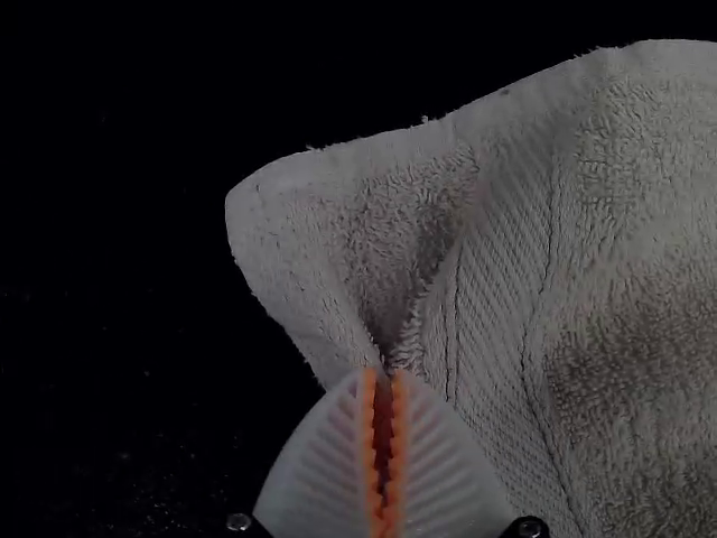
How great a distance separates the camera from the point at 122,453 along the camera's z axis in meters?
0.113
